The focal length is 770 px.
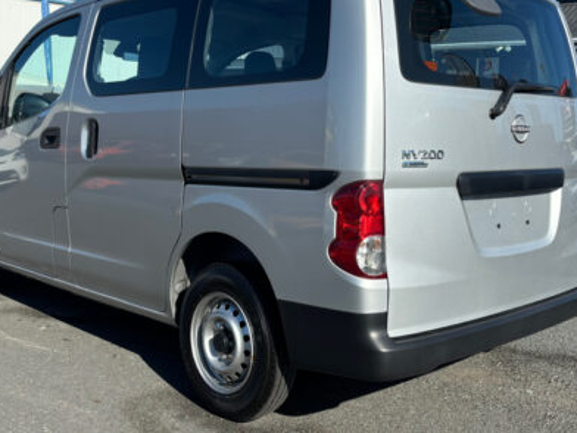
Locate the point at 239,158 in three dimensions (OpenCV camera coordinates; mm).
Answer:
(-206, -244, 3205)

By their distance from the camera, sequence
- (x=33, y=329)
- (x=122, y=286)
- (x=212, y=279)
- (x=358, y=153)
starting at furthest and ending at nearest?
(x=33, y=329)
(x=122, y=286)
(x=212, y=279)
(x=358, y=153)

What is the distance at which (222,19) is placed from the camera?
11.3ft

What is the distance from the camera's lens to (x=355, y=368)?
2882 mm

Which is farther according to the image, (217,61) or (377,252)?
(217,61)

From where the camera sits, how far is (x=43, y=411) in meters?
3.59

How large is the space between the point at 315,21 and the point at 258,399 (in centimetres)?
158

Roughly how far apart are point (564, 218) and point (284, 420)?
162cm

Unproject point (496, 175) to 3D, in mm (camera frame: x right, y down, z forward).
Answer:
(876, -170, 3194)

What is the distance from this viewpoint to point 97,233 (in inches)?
163

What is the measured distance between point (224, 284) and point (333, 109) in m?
0.97

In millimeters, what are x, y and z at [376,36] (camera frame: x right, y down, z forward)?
(328, -675, 2831)

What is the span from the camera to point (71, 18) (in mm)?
4543

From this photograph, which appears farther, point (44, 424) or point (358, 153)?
point (44, 424)

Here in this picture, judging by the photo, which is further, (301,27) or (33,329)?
(33,329)

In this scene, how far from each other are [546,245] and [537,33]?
1.03 meters

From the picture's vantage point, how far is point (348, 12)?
288 cm

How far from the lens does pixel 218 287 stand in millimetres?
3395

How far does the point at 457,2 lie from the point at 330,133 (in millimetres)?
865

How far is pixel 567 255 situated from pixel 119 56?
8.22ft

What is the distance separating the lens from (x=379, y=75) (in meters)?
2.81

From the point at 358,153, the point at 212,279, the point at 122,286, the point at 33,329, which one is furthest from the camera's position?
the point at 33,329

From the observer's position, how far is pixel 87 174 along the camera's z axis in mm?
4154
